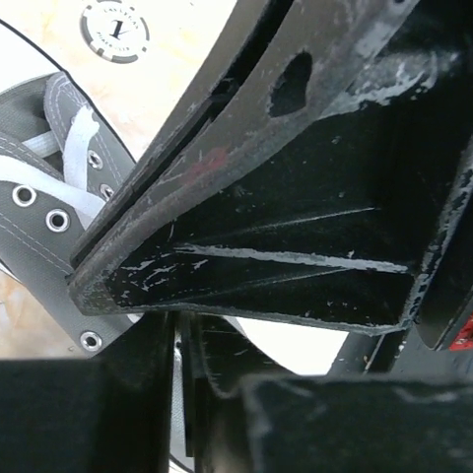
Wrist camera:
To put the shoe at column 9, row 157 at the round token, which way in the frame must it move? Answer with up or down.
up

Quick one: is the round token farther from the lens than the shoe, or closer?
farther

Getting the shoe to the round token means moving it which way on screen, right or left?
right

